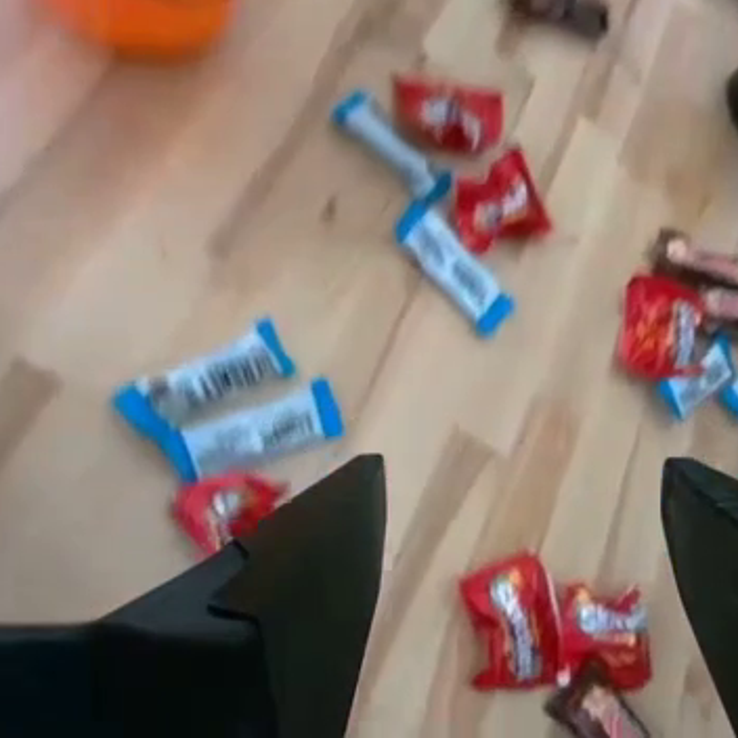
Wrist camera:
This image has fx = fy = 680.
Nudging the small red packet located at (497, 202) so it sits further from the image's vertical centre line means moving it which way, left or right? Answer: right
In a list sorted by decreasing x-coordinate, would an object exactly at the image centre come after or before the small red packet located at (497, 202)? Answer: after
